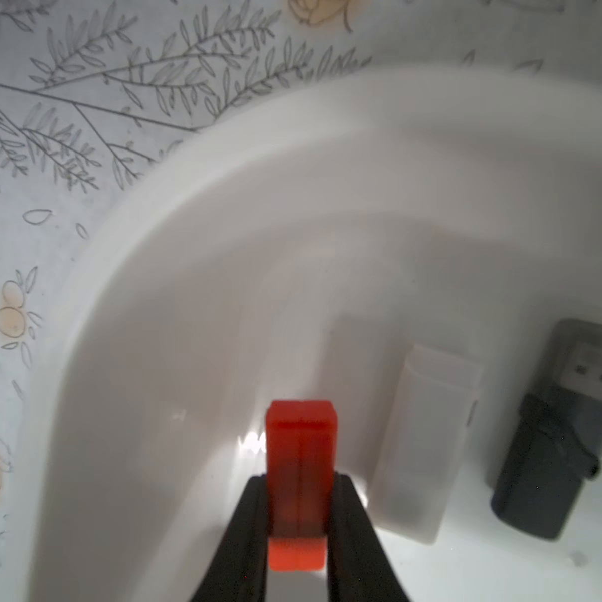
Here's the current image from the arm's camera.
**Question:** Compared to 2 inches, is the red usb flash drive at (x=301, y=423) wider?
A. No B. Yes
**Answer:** A

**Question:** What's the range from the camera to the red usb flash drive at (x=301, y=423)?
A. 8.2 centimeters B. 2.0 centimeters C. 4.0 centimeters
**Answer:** A

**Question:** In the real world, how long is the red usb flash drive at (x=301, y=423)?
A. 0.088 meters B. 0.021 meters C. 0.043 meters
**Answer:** C

